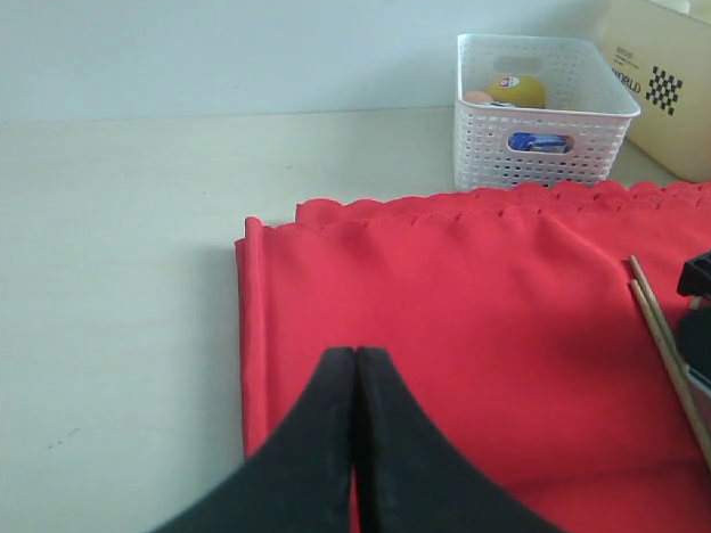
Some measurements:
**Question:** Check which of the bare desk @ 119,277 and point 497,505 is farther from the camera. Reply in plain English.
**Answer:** The bare desk @ 119,277 is further.

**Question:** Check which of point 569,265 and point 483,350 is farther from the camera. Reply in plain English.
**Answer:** Point 569,265 is further.

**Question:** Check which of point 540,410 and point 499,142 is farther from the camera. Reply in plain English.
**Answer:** Point 499,142 is further.

